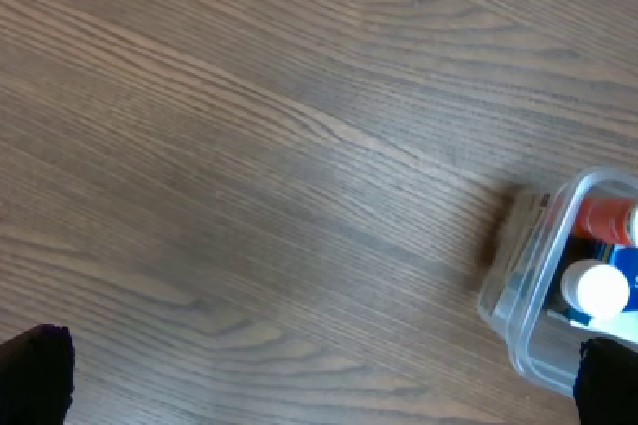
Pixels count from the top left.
<question>Is the container at (518, 328) less than 0.6 metres from the gripper's fingertips?</question>
<answer>Yes.</answer>
